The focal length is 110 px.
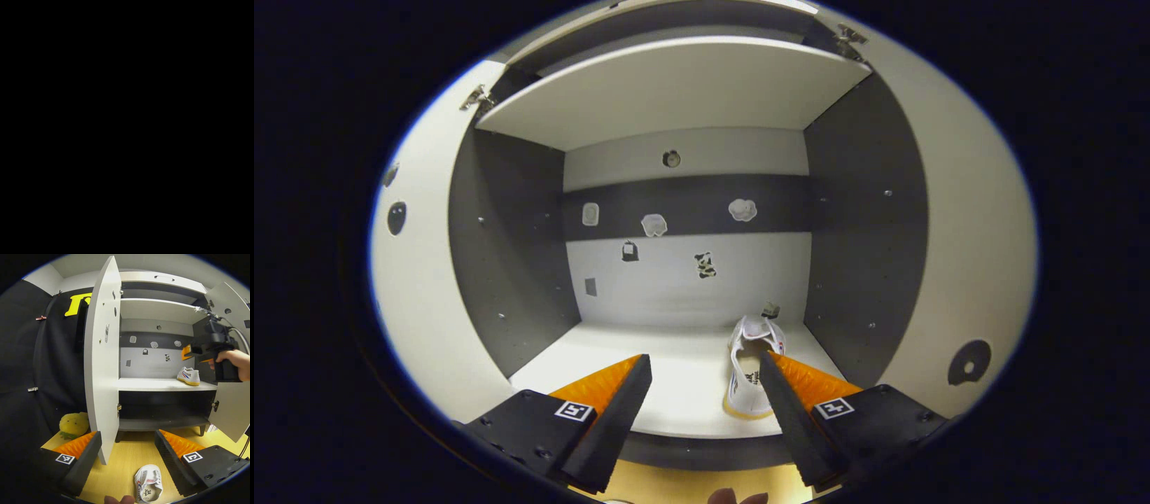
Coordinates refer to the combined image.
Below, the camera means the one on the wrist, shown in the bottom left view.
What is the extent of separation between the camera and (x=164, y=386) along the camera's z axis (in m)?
0.431

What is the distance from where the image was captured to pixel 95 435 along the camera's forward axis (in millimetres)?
132

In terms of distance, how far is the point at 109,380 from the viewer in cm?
28.2

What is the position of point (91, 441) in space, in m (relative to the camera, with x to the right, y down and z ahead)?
(-0.042, 0.087, 0.112)

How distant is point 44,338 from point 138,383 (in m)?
0.892

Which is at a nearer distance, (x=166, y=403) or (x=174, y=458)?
(x=174, y=458)

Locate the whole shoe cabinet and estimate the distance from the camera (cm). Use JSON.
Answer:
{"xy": [160, 358], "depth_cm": 65.2}

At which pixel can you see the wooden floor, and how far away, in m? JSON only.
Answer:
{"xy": [127, 459], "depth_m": 0.354}

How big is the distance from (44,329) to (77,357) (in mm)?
469

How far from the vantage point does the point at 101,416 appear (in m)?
0.219

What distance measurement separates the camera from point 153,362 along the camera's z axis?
0.659m

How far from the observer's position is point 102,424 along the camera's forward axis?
0.722 feet

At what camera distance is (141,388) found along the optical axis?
1.362 feet

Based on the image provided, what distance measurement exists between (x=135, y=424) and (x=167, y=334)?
2.023 ft

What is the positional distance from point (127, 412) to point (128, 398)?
0.140 metres

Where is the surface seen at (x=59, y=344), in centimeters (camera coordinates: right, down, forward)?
(-54.1, -32.8, 76.1)

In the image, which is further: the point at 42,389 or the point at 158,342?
the point at 42,389

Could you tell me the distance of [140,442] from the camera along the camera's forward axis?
474 mm

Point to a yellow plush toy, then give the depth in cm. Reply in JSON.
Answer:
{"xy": [74, 425], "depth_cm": 47.7}

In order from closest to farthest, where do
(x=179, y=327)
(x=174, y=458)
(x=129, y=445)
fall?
(x=174, y=458)
(x=129, y=445)
(x=179, y=327)
